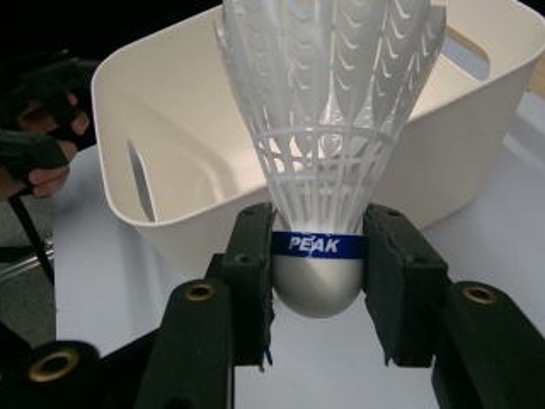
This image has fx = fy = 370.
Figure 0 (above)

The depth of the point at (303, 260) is 0.077 metres.
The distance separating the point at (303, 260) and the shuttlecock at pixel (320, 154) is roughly 0.022 metres.
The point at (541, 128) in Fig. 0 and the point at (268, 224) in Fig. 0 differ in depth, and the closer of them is the point at (268, 224) in Fig. 0.
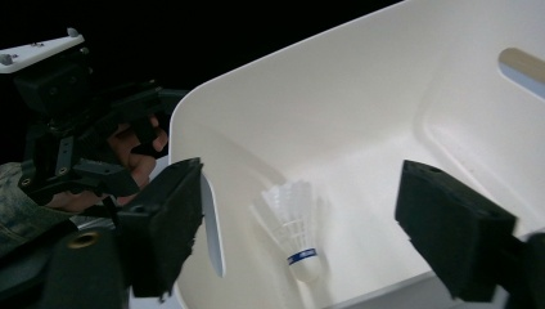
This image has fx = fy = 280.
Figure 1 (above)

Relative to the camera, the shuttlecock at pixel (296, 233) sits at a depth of 0.273 metres.
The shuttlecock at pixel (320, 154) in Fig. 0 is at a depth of 0.074 metres.
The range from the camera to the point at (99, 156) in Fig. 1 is 0.244 metres.
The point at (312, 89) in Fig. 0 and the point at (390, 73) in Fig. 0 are 0.016 metres apart.
